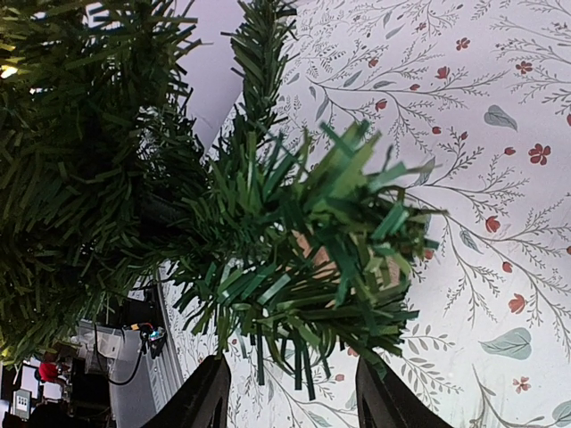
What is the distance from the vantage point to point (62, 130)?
80mm

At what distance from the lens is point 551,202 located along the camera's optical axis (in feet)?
0.462

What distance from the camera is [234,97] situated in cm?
70.2

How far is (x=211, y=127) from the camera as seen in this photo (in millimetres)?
707

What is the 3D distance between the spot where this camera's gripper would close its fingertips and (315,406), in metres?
0.178

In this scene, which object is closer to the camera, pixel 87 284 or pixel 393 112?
pixel 87 284

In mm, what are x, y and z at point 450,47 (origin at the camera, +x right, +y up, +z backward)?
(160, 161, -238)

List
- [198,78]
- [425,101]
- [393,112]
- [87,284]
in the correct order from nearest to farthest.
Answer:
[87,284] → [425,101] → [393,112] → [198,78]

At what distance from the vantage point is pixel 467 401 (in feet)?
0.463

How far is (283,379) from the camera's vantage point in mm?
267

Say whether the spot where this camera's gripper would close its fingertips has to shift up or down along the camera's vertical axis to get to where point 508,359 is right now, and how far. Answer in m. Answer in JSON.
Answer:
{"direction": "down", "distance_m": 0.035}

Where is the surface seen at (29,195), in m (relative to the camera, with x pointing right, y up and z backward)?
(-0.085, 0.006, -0.076)

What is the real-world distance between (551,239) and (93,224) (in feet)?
0.799

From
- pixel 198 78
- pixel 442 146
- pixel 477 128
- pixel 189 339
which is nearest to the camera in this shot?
pixel 477 128

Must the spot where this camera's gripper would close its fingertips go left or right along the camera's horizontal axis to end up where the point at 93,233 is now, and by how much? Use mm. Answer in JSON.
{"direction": "left", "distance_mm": 82}

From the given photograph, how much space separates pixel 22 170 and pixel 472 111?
0.918ft

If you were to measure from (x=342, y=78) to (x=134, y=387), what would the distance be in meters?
0.787

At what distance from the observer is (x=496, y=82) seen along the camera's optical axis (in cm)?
19.2

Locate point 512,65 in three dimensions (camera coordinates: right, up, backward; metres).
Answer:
(0.185, 0.121, -0.182)

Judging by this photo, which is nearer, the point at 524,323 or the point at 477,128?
the point at 524,323

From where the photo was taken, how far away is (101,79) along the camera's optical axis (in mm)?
81

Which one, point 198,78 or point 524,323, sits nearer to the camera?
point 524,323

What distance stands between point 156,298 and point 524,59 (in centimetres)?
72.0

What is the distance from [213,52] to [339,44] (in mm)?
373

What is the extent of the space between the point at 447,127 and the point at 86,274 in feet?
0.882

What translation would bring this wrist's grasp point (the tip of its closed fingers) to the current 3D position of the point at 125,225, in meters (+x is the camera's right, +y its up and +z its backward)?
(-0.073, 0.047, -0.028)

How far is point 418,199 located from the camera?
22.5 cm
